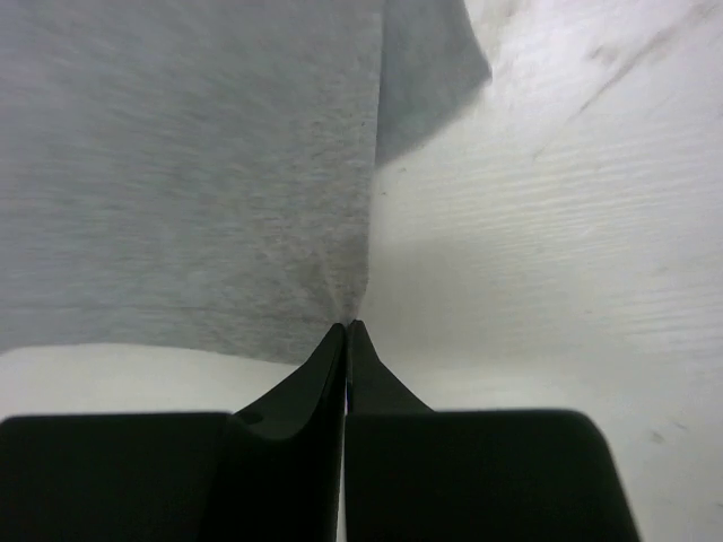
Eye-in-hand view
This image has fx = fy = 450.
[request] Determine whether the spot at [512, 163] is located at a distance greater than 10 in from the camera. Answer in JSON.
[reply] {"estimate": false}
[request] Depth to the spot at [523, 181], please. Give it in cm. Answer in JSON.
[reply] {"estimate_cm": 16.8}
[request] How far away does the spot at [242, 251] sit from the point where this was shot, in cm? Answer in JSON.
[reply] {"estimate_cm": 19.1}
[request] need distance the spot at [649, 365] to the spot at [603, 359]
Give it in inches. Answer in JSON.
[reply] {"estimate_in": 0.7}
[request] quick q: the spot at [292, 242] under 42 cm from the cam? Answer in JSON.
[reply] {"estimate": true}
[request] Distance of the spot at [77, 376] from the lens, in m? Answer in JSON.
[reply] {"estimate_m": 0.220}
